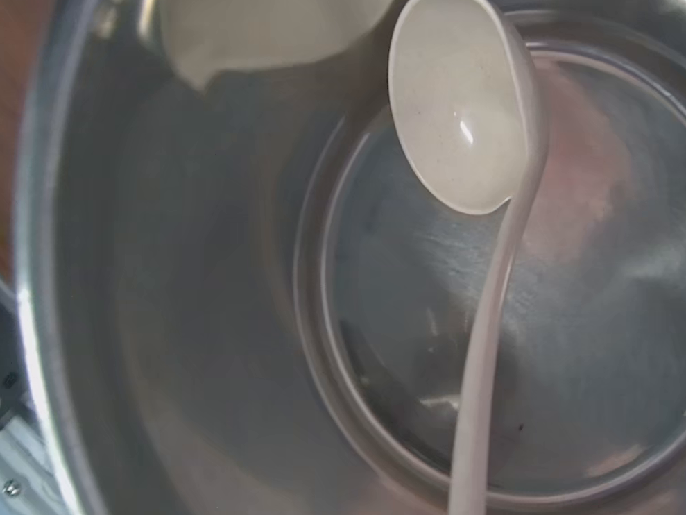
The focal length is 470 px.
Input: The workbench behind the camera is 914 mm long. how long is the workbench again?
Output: 914 mm
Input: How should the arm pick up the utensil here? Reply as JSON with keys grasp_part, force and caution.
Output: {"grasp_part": "handle", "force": "gentle but firm", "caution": "lift it clear of the metal wall and rim"}
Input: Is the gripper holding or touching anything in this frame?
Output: Can't tell, no gripper fingers are visible in the frame.
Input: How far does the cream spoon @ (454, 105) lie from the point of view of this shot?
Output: Depth: 18.4 cm.
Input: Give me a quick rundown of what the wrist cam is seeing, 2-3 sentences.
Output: We're looking down into a shiny round metal container with a ridged ring around its base. A cream-coloured spoon with a deep oval bowl and a long curved handle is in view, its handle running out of the bottom of the frame. A bit of brown surface and some pale, mechanical-looking parts show past the rim on the left.
